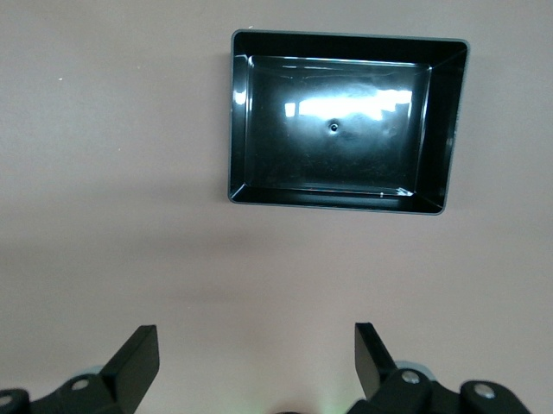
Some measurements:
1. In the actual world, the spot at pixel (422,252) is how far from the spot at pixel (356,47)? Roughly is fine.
Roughly 368 mm.
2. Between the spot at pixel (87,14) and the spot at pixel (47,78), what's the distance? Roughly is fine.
Roughly 128 mm.
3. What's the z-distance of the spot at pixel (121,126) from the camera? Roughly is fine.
Roughly 579 mm.
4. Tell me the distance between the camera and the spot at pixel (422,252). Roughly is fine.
Roughly 603 mm.
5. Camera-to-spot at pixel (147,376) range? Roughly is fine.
Roughly 137 mm.
